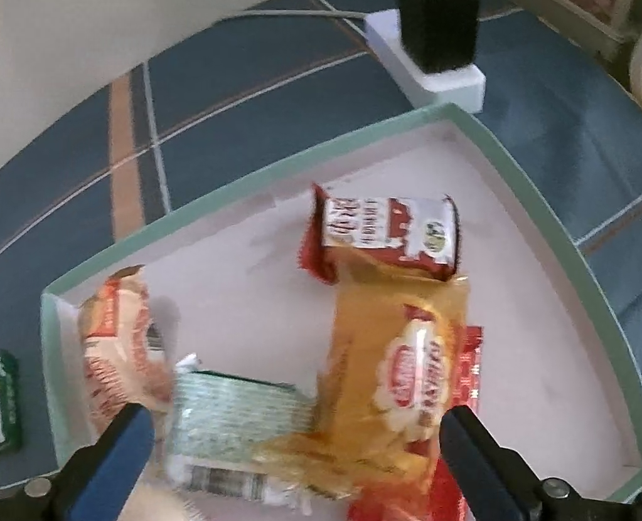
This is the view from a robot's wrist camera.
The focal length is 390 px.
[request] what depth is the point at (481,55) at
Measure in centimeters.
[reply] 26.9 cm
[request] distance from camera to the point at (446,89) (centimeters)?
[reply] 22.3 cm
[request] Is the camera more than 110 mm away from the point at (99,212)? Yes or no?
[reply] yes
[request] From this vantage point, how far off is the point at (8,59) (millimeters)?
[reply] 272 mm
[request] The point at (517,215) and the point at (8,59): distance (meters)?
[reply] 0.490 m
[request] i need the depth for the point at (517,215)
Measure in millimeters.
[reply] 197 mm
